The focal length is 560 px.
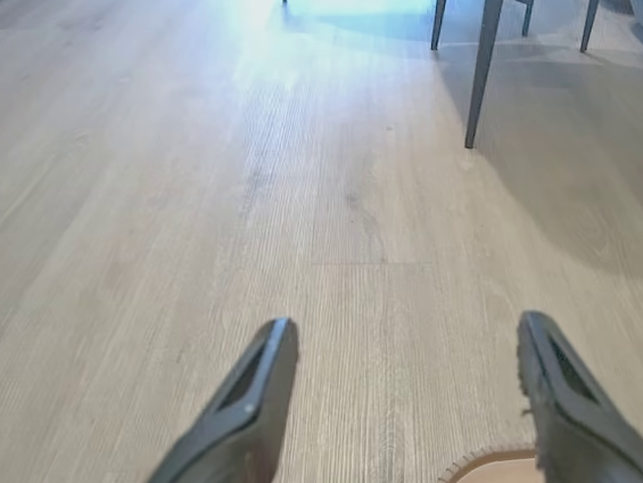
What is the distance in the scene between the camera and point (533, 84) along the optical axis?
1.214 m

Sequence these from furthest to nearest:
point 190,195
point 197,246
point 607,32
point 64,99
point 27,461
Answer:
point 607,32 > point 64,99 > point 190,195 > point 197,246 > point 27,461

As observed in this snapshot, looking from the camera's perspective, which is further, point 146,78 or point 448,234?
point 146,78

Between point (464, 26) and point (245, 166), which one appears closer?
point (245, 166)

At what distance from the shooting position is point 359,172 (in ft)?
3.237

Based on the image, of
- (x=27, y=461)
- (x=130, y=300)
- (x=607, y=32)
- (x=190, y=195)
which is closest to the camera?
(x=27, y=461)

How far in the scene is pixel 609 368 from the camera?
621 millimetres

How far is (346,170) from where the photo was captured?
0.995 meters

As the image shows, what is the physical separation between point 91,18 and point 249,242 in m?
1.104

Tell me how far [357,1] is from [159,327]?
1.259m

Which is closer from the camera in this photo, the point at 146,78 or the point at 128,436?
the point at 128,436

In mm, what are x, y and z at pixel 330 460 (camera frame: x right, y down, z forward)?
(9, 228, 578)

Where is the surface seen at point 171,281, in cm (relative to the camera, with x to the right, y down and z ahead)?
(-20.5, 5.6, 81.7)

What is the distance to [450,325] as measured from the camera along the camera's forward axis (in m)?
0.701

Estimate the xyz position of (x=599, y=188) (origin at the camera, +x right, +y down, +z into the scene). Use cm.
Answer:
(47.8, -9.5, 89.7)

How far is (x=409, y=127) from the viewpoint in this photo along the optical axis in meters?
1.101

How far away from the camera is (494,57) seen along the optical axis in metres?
1.325

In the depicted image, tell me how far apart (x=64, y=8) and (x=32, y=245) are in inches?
43.03

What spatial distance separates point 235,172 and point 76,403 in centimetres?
47.3

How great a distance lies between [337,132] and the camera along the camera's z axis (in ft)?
3.596

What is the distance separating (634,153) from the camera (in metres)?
0.978

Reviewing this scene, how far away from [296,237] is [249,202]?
0.410 ft

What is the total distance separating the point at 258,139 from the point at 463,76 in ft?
1.665
